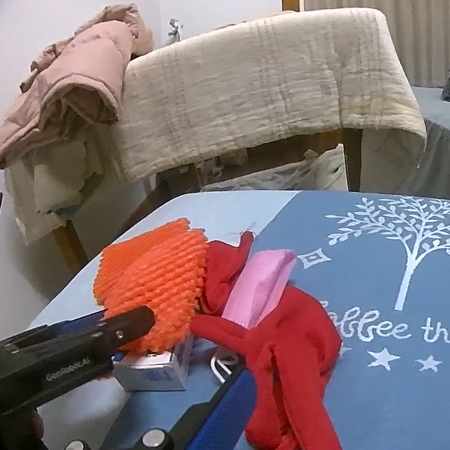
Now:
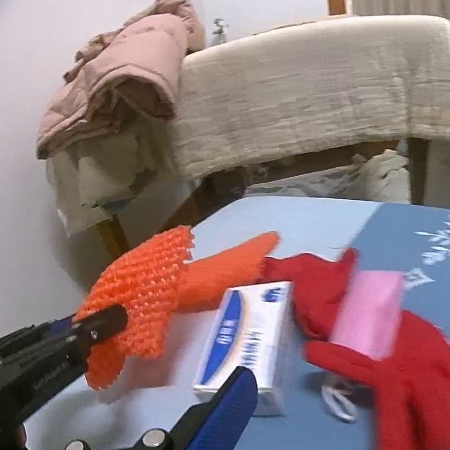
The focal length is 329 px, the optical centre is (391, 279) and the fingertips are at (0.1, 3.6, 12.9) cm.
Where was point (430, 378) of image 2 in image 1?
[297, 346]
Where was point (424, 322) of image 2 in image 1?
[306, 296]
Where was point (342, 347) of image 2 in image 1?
[223, 319]
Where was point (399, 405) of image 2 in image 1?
[263, 371]
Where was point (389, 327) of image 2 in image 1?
[269, 300]
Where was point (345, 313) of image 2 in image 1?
[235, 290]
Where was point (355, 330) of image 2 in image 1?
[239, 304]
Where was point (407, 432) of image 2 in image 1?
[271, 397]
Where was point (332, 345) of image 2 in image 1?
[217, 318]
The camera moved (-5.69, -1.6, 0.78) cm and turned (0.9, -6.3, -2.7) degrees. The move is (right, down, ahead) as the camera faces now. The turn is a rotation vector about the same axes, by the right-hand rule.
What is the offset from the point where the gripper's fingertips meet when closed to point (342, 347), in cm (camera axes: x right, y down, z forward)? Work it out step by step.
Match in image 1: (223, 319)
Lens distortion: too large to triangulate
Depth by eye ~ 19.0 cm
Right of the camera = (x - centre x) * depth / focal length = (342 - 391) * 19.0 / 329 = -2.8 cm
Down from the camera = (y - centre y) * depth / focal length = (347 - 279) * 19.0 / 329 = 3.9 cm
Offset = (right, down, depth) - fingertips = (-2.8, 3.9, 19.0) - (0.1, 3.6, 12.9) = (-2.9, 0.3, 6.1) cm
Between the fingers? no
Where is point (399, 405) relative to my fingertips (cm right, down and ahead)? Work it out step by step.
Match in image 1: (263, 371)
Lens distortion: too large to triangulate
Depth by eye ~ 16.2 cm
Right of the camera ~ 0.4 cm
Down from the camera ~ 6.5 cm
Offset = (right, down, depth) - fingertips = (0.4, 6.5, 16.2) - (0.1, 3.6, 12.9) = (0.3, 2.9, 3.3) cm
Between the fingers? no
